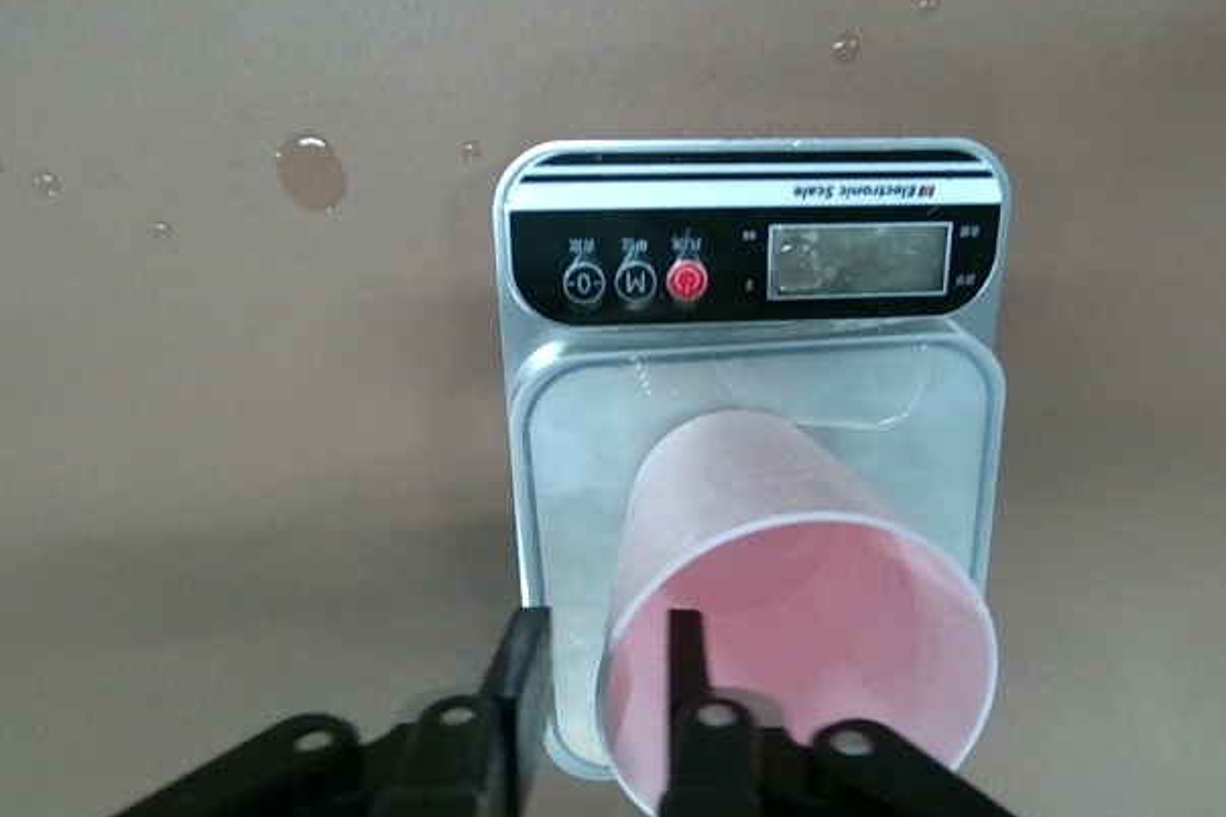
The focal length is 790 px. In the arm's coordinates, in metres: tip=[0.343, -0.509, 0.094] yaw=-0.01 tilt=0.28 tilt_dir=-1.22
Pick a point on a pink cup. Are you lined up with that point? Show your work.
Pink cup: at (842, 616)
Where the gripper would land: (607, 658)
Offset right in the picture ~ 0.063 m
Offset up in the picture ~ -0.022 m, ignoring height (the point only appears above the landing spot because of the viewpoint)
Picture right, in the arm's axes = (cos(yaw), sin(yaw)) = (cos(-0.01), sin(-0.01)) = (1.000, -0.010)
Picture up, in the arm's axes = (-sin(yaw), cos(yaw)) = (0.010, 1.000)
Move = offset right * picture right + offset up * picture up = 0.063 * (1.000, -0.010) + (-0.022) * (0.010, 1.000) = (0.063, -0.023) m
Goal = tip + move = (0.343, -0.509) + (0.063, -0.023) = (0.406, -0.532) m
Length of the move = sqrt(0.063**2 + (-0.023)**2) = 0.067 m
Lined up (within 0.02 m)? 0.067 >= 0.02, so no
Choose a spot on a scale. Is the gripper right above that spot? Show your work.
Scale: at (806, 281)
Where the gripper would land: (607, 658)
Offset right in the picture ~ 0.064 m
Offset up in the picture ~ 0.057 m
Picture right, in the arm's axes = (cos(yaw), sin(yaw)) = (cos(-0.01), sin(-0.01)) = (1.000, -0.010)
Picture up, in the arm's axes = (-sin(yaw), cos(yaw)) = (0.010, 1.000)
Move = offset right * picture right + offset up * picture up = 0.064 * (1.000, -0.010) + 0.057 * (0.010, 1.000) = (0.065, 0.056) m
Goal = tip + move = (0.343, -0.509) + (0.065, 0.056) = (0.408, -0.453) m
Length of the move = sqrt(0.065**2 + 0.056**2) = 0.086 m
Lined up (within 0.02 m)? 0.086 >= 0.02, so no
